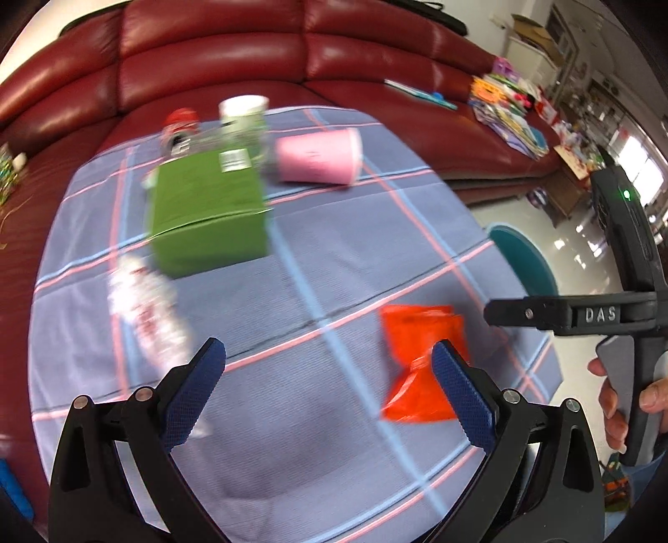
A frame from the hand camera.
Question: Distance of pixel (498,350) from the lens? (in meters)
Answer: roughly 0.215 meters

Question: Is pixel (462,396) located more distant from the camera compared to pixel (532,354)?
Answer: no

Question: How far does pixel (252,126) lie from the point of view of this shot? (in meters)
Answer: roughly 0.247 meters

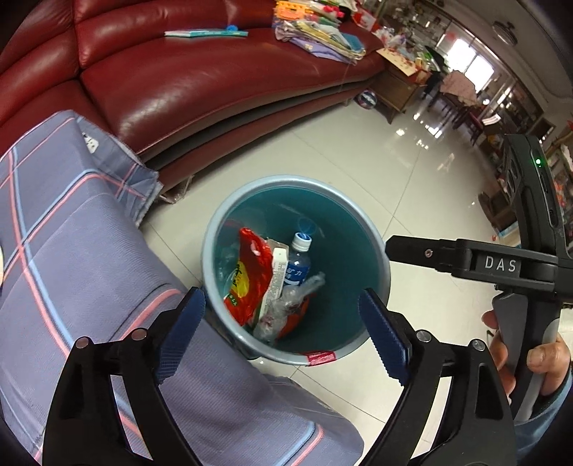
Question: Distance of pixel (358,401) from the lens? (in meters)
Answer: roughly 0.546 meters

Question: Is pixel (152,102) located more distant from the camera compared to pixel (217,134)?
Answer: no

Question: How far does pixel (361,185) lie from the point of view of this shot? (in meters)
Answer: roughly 0.994 meters

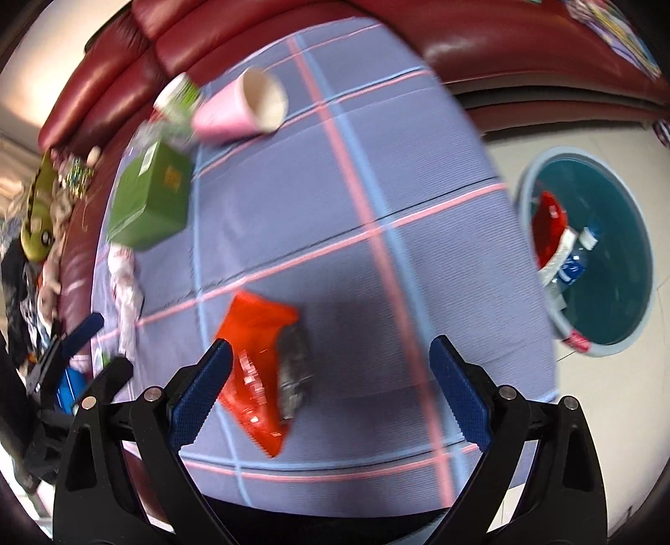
Question: Distance of pixel (437,112) from the lens? (in meters)
Answer: roughly 0.175 meters

Question: Is pixel (341,323) located more distant from the camera compared to pixel (161,260)?
Answer: no

Question: How far does pixel (148,105) lie from the point of view of this shot? (in meters)
Answer: roughly 0.628 meters

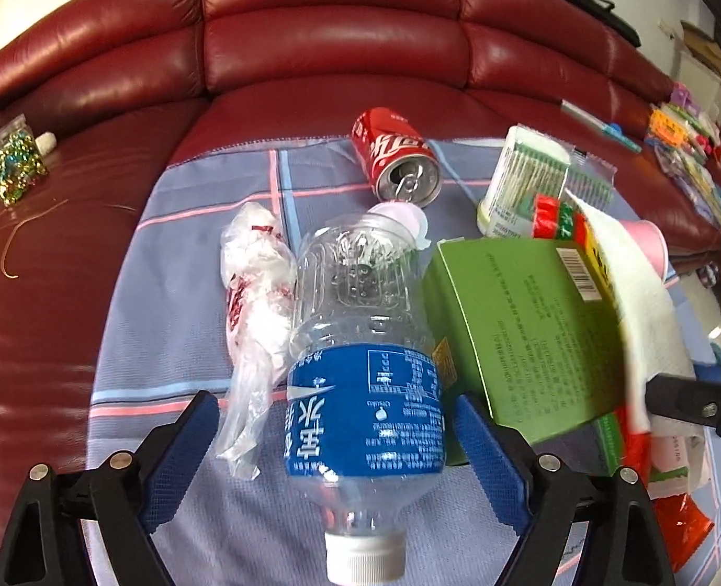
Question: Distance of pixel (199,256) from the lens? (in meters)
Answer: roughly 0.212 meters

Question: Is pixel (421,501) located more distant from the camera compared to pixel (497,397)?
Answer: yes

Question: How far does pixel (94,199) lie from the point of view of this shot? (in meters)
Answer: roughly 0.294 meters

